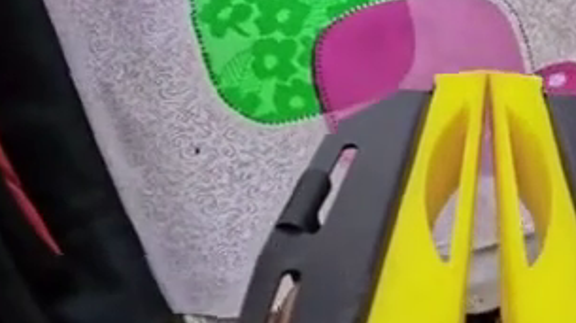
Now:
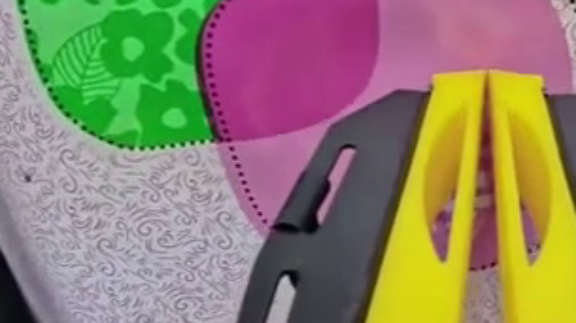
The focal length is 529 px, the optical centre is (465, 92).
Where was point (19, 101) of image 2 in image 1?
[197, 98]
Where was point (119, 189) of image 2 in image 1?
[262, 150]
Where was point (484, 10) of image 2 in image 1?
[467, 20]
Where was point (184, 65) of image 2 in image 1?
[303, 68]
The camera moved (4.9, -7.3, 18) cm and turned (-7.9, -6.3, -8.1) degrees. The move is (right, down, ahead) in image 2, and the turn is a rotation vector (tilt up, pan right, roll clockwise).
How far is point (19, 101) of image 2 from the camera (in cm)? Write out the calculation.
Match in image 1: (197, 98)
Lens distortion: too large to triangulate
Depth by eye ~ 18.8 cm
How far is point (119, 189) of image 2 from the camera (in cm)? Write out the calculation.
Match in image 1: (262, 150)
Lens distortion: too large to triangulate
Depth by eye ~ 21.1 cm
